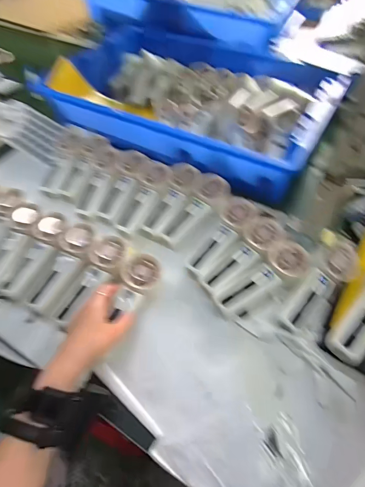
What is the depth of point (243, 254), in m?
0.48
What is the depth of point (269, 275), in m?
0.46
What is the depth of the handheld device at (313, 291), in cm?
45.7
